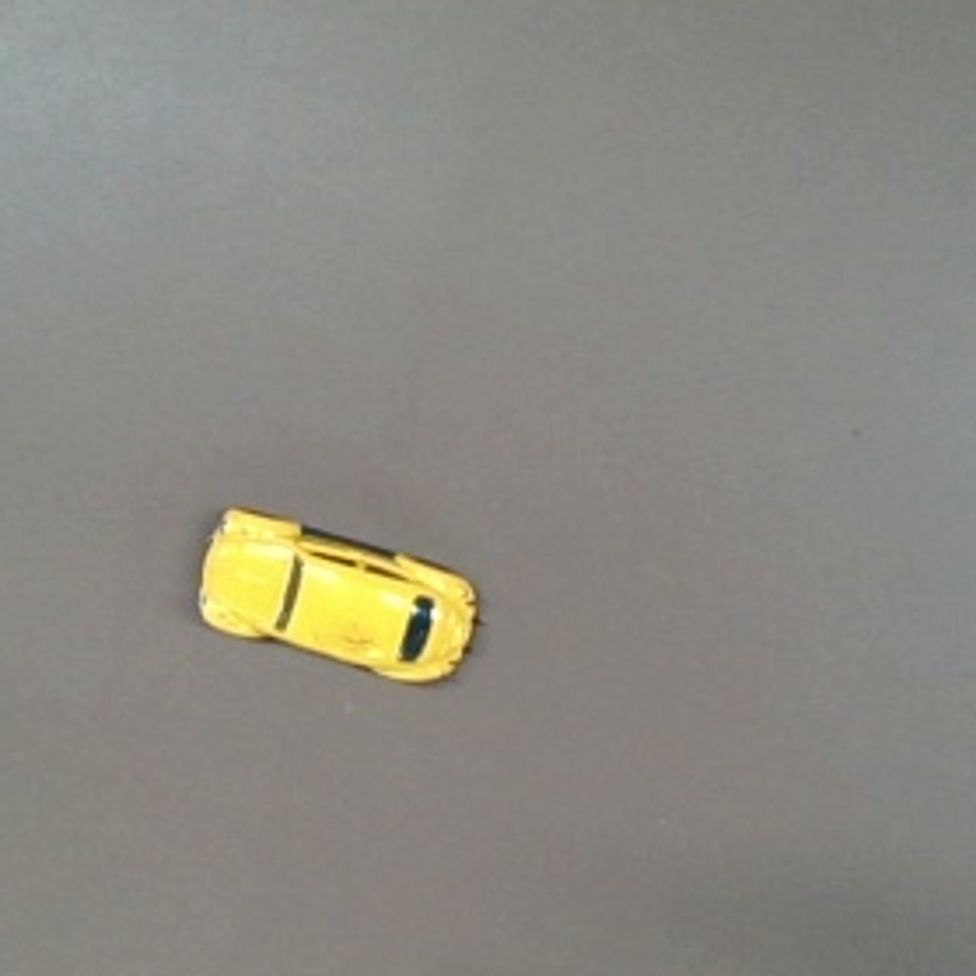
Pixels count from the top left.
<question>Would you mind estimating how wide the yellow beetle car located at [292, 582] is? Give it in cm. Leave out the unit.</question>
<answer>4.5</answer>
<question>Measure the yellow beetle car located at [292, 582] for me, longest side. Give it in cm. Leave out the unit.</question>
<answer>10.7</answer>
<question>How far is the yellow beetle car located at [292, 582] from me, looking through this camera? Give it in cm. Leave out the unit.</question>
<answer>51.5</answer>
